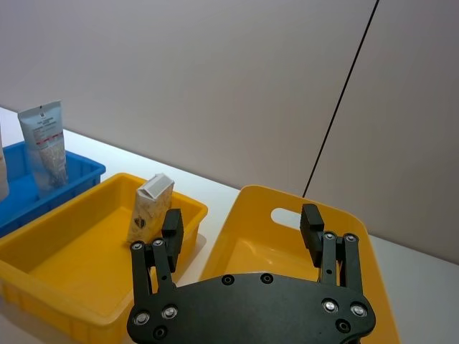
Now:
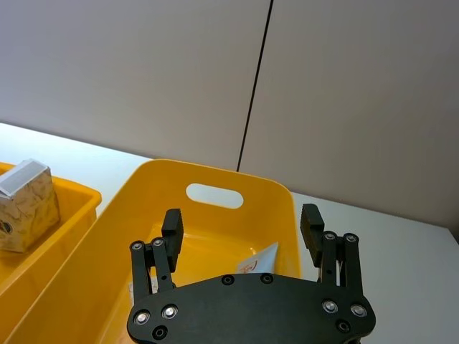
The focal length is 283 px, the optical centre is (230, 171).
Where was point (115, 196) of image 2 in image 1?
[232, 209]
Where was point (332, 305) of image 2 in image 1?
on the gripper
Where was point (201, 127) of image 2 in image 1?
[275, 164]
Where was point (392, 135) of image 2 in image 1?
[449, 186]
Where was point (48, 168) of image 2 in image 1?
[173, 182]
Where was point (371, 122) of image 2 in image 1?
[430, 173]
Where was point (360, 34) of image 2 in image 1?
[425, 101]
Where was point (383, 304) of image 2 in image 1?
[443, 338]
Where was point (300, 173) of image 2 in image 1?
[359, 212]
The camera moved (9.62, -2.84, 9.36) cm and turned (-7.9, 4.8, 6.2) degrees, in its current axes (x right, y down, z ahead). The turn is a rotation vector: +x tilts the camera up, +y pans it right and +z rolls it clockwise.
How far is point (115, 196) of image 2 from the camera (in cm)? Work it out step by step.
In image 1: (232, 209)
Lens distortion: small
Corrected for the turn = (232, 209) rotated by (7.9, -4.8, -6.2) degrees = (210, 171)
Disparity in x = 210 - 115 = 95 px
Pixels from centre = 210 - 230 = -20 px
Depth = (focal length * move right - pixels from centre * move ahead) / disparity = (283 * 9.62 - (-20) * 9.36) / 95 = (2722.46 - (-187.2)) / 95 = 2909.66 / 95 = 30.6 cm
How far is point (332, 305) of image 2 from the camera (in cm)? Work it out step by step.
In image 1: it moves with the camera, so can't triangulate
Depth ~ 10.6 cm
